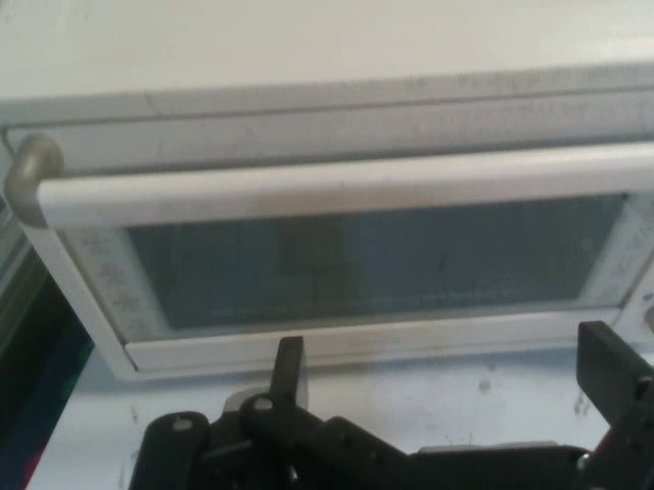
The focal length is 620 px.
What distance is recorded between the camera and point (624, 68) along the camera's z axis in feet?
1.011

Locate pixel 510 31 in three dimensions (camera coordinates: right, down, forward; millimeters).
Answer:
(95, -111, 324)

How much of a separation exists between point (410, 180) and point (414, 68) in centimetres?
5.8

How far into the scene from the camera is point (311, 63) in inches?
12.21

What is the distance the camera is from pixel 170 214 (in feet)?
0.949

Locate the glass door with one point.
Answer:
(379,260)

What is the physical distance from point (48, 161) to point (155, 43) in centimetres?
8.2

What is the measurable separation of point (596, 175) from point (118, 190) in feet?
0.738

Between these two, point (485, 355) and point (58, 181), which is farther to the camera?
point (485, 355)

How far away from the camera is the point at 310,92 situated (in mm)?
306

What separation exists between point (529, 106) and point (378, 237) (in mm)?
109

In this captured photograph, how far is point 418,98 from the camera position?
0.312 meters

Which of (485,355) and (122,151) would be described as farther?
(485,355)

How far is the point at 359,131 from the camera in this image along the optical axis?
32.3cm

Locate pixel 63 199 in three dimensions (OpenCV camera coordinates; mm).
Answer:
(-119, -20, 280)

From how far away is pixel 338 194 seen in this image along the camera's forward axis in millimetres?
293

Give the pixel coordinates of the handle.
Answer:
(338,189)

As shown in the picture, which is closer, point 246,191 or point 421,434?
point 246,191

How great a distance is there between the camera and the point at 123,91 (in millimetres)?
300
